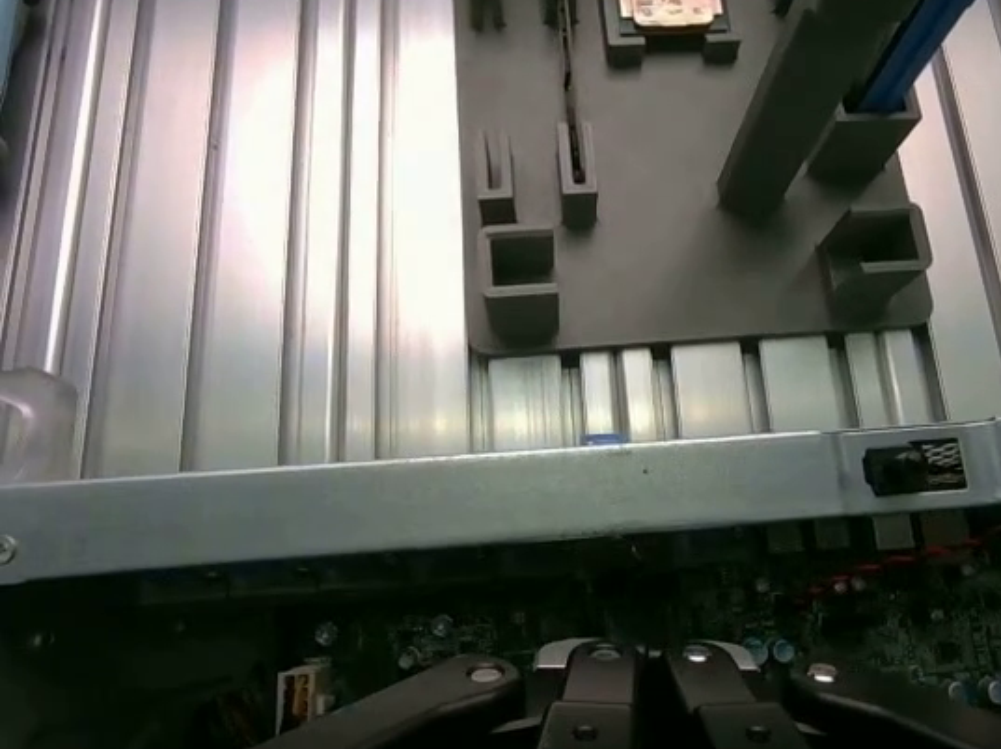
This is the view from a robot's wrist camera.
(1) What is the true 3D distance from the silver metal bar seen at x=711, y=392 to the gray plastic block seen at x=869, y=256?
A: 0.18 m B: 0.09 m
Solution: B
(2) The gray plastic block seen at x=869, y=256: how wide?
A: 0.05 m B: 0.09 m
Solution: A
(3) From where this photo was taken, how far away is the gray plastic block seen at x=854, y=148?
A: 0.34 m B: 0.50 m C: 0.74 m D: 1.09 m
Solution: A
